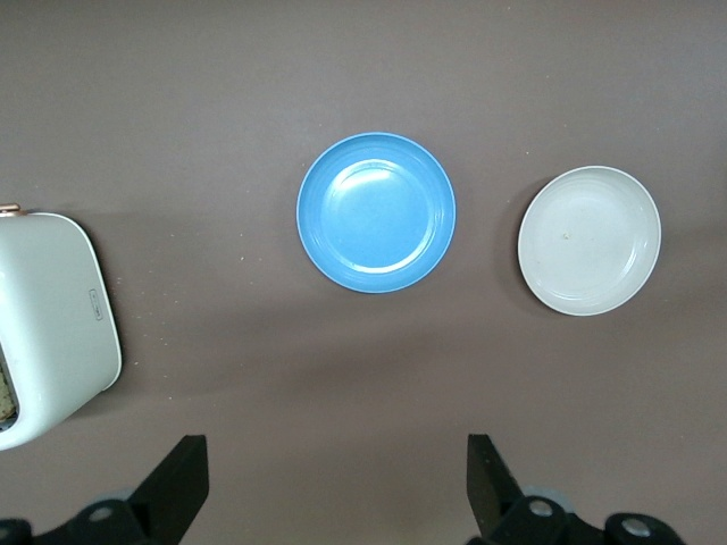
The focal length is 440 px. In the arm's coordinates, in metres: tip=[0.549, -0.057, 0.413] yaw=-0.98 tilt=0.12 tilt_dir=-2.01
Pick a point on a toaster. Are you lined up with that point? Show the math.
Toaster: at (51, 329)
Going straight down, the gripper lands at: (339, 265)
Gap right in the picture ≈ -0.286 m
Gap up in the picture ≈ -0.037 m
Picture right, in the arm's axes = (cos(yaw), sin(yaw)) = (cos(-0.98), sin(-0.98)) = (0.557, -0.830)
Picture up, in the arm's axes = (-sin(yaw), cos(yaw)) = (0.830, 0.557)
Move = gap right × picture right + gap up × picture up = -0.286 × (0.557, -0.830) + (-0.037) × (0.830, 0.557) = (-0.190, 0.217) m
Goal = tip + move = (0.549, -0.057) + (-0.190, 0.217) = (0.359, 0.160) m
Distance to move = √((-0.190)² + 0.217²) = 0.288 m
Lined up (within 0.02 m)? 0.288 ≥ 0.02, so no
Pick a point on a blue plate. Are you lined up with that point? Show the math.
Blue plate: at (376, 214)
Going straight down, the gripper lands at: (339, 265)
Gap right in the picture ≈ 0.049 m
Gap up in the picture ≈ 0.064 m
Picture right, in the arm's axes = (cos(yaw), sin(yaw)) = (cos(-0.98), sin(-0.98)) = (0.557, -0.830)
Picture up, in the arm's axes = (-sin(yaw), cos(yaw)) = (0.830, 0.557)
Move = gap right × picture right + gap up × picture up = 0.049 × (0.557, -0.830) + 0.064 × (0.830, 0.557) = (0.080, -0.005) m
Goal = tip + move = (0.549, -0.057) + (0.080, -0.005) = (0.629, -0.062) m
Distance to move = √(0.080² + (-0.005)²) = 0.080 m
Lined up (within 0.02 m)? 0.080 ≥ 0.02, so no
